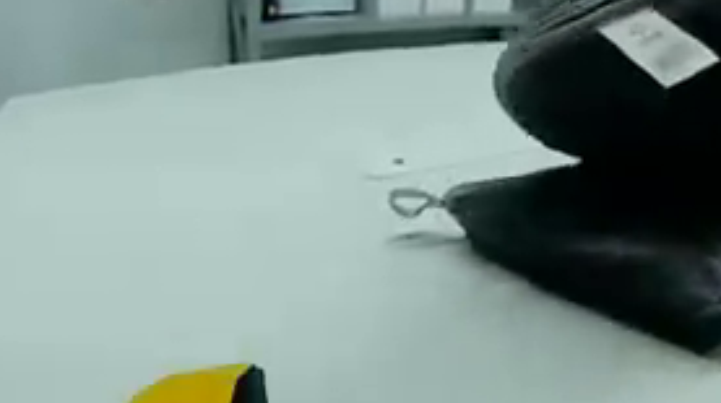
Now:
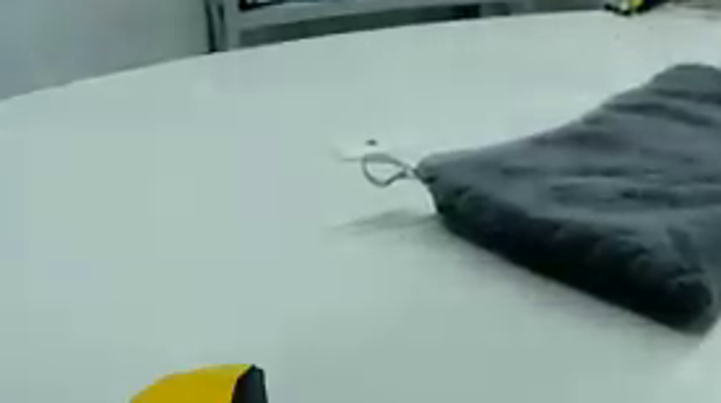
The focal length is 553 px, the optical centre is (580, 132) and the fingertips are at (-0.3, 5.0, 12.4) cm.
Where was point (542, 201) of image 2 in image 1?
[565, 227]
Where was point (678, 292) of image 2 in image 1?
[701, 322]
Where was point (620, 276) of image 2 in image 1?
[642, 304]
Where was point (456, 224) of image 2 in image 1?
[479, 248]
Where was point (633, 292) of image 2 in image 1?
[654, 319]
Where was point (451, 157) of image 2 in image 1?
[479, 185]
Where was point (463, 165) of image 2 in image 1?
[489, 192]
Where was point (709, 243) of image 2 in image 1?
out of view
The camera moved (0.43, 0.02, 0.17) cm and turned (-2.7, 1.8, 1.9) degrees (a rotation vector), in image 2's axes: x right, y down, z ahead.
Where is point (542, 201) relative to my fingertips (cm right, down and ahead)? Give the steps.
In image 1: (565, 227)
Lens distortion: small
Corrected for the turn = (565, 227) rotated by (2.7, -1.8, -1.9) degrees = (550, 201)
Parallax in x = 550 - 542 = 8 px, too small to triangulate
Depth ≈ 28.0 cm
Right of the camera = (x - centre x) * depth / focal length = (542 - 580) * 28.0 / 553 = -1.9 cm
Down from the camera = (y - centre y) * depth / focal length = (201 - 132) * 28.0 / 553 = 3.5 cm
Offset = (right, down, depth) - fingertips = (-1.9, 3.5, 28.0) - (-0.3, 5.0, 12.4) = (-1.6, -1.5, 15.6) cm
If I closed now, would that point be between the fingertips? no
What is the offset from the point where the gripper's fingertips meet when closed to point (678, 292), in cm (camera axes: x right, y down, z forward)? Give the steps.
In image 1: (701, 322)
Lens distortion: small
Corrected for the turn = (701, 322) rotated by (2.7, -1.8, -1.9) degrees = (687, 288)
Parallax in x = 687 - 678 = 9 px, too small to triangulate
Depth ≈ 22.4 cm
Right of the camera ≈ 4.1 cm
Down from the camera ≈ 6.7 cm
Offset = (right, down, depth) - fingertips = (4.1, 6.7, 22.4) - (-0.3, 5.0, 12.4) = (4.4, 1.7, 10.0) cm
If I closed now, would that point be between the fingertips? no
